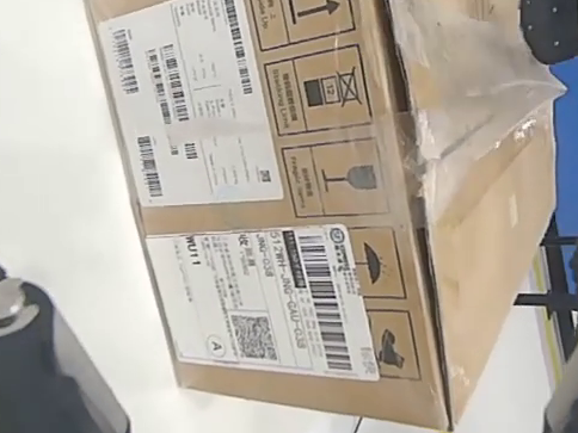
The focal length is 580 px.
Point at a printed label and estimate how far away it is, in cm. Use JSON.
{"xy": [186, 85], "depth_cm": 27.5}
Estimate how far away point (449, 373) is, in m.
0.246
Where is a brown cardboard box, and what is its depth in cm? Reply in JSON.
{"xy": [330, 98], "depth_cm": 24.1}
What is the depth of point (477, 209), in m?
0.295
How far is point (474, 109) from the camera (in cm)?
30.1
